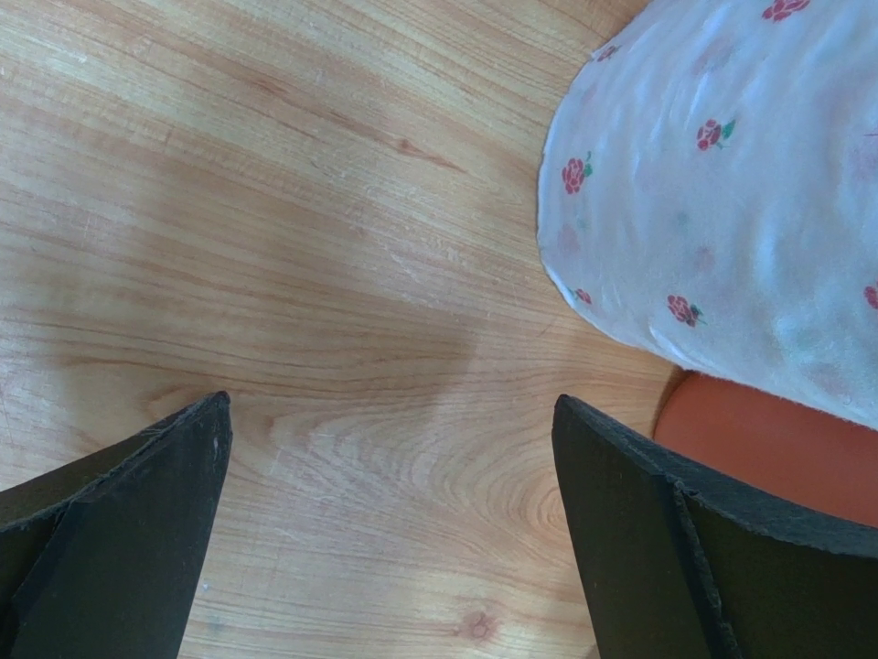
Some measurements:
end effector lateral offset to the flowered white roll at [789, 193]: Right 7cm
